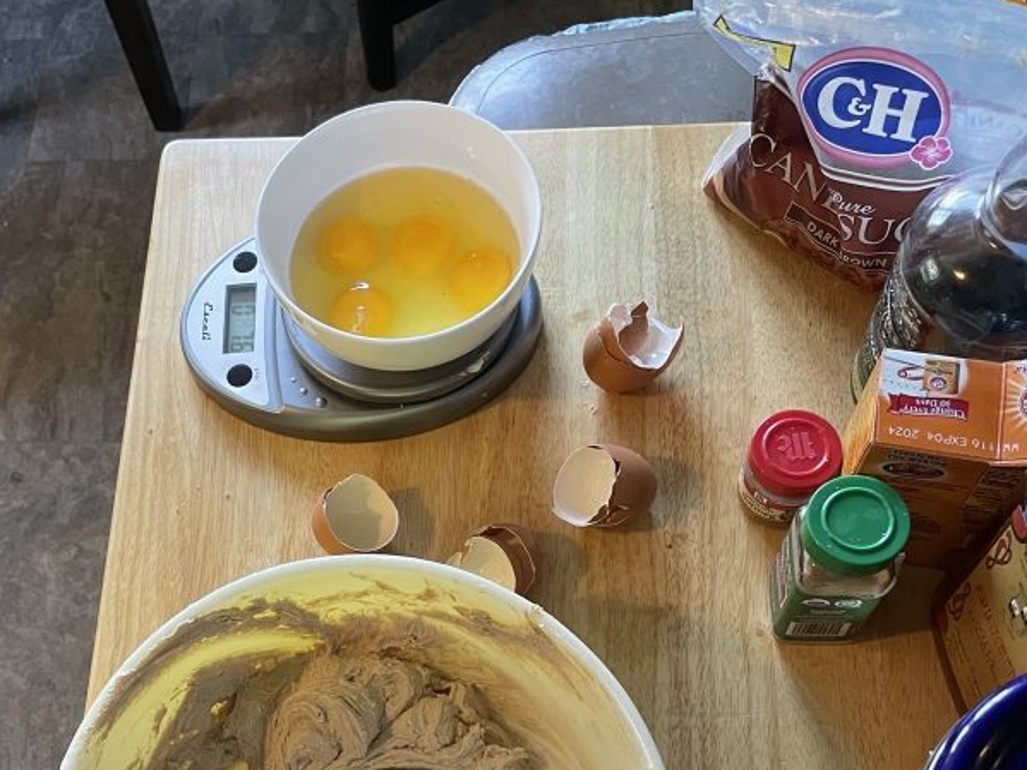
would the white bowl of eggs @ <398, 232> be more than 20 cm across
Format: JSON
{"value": false}
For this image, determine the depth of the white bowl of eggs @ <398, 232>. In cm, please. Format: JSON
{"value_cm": 83.8}
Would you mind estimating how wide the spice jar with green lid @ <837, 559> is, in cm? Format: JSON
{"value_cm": 5.3}
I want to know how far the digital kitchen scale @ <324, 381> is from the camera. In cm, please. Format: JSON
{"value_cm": 82.7}
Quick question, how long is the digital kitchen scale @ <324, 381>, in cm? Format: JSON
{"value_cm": 18.1}
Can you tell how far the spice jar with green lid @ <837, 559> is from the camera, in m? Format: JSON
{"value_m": 0.678}
